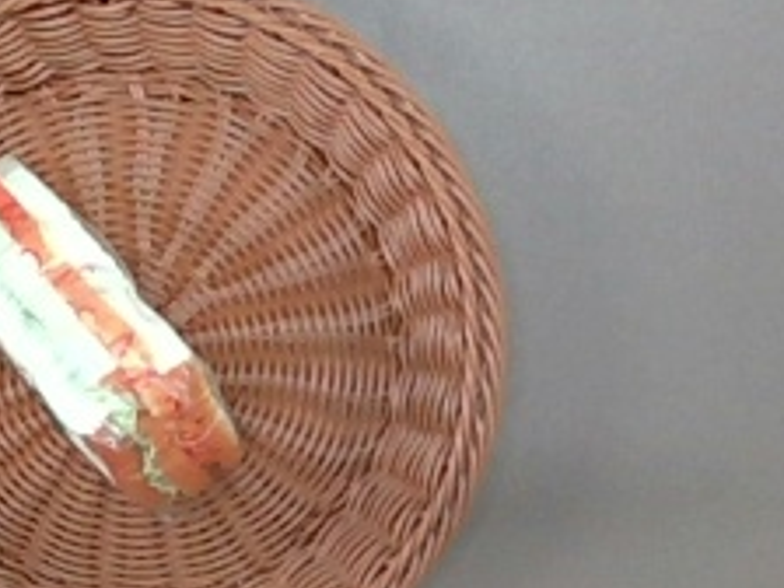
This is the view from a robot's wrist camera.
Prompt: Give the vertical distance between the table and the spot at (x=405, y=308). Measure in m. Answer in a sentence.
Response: Measured up from the table, the spot at (x=405, y=308) is at 0.019 m.

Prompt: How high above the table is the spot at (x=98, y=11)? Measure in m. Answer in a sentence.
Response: Measured up from the table, the spot at (x=98, y=11) is at 0.044 m.

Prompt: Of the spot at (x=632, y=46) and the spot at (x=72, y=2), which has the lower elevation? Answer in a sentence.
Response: The one that's lower is the spot at (x=632, y=46).

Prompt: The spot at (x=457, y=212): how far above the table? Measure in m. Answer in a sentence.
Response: The spot at (x=457, y=212) is 0.052 m above the table.

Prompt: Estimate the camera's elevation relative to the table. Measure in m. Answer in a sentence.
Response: The camera is 0.573 m above the table.

